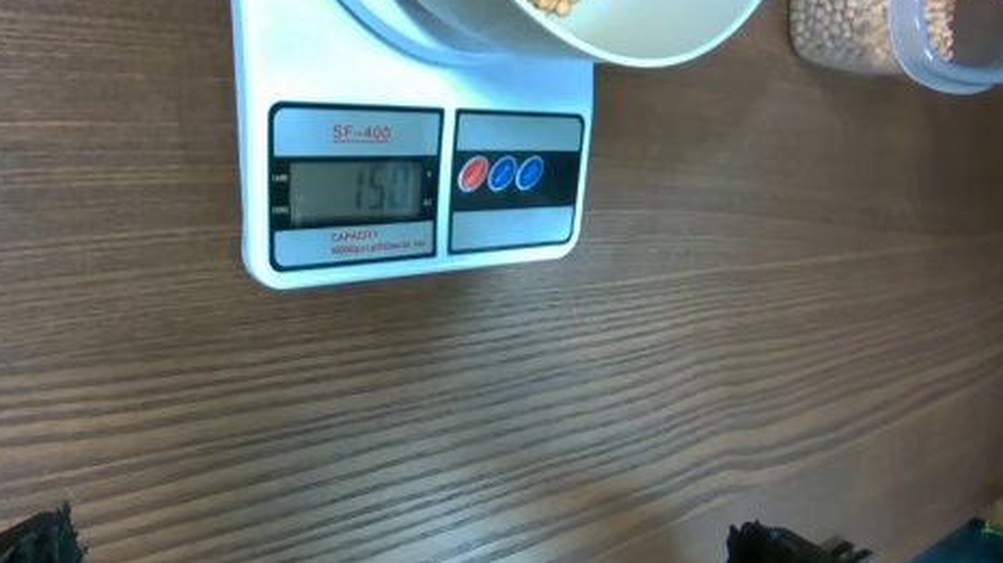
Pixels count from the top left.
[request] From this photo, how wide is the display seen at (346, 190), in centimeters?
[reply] 2.1
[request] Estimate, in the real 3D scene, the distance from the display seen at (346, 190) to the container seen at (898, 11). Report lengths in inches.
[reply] 11.8
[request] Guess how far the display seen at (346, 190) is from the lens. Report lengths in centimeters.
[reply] 24.2
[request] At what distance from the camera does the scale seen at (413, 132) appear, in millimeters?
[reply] 251
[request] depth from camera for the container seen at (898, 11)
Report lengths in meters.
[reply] 0.343
